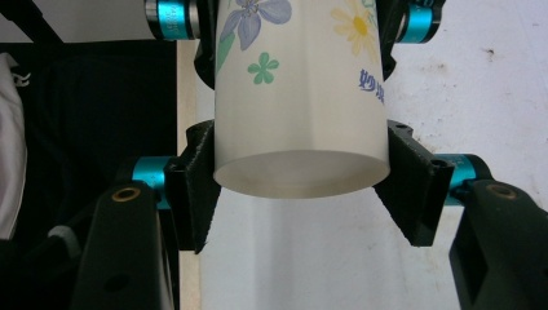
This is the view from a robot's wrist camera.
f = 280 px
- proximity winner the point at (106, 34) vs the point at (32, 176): the point at (32, 176)
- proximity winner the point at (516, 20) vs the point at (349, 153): the point at (349, 153)
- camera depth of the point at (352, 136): 0.07 metres
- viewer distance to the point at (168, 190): 0.08 metres
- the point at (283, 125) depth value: 0.07 metres
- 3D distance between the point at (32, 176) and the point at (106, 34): 0.86 metres
